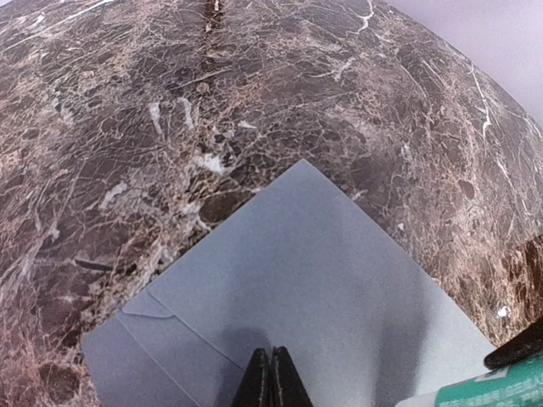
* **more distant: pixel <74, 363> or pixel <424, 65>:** pixel <424, 65>
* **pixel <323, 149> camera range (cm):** 15.1
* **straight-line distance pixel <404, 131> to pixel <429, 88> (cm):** 8.9
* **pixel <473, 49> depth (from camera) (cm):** 31.5
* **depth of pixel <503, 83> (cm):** 31.3
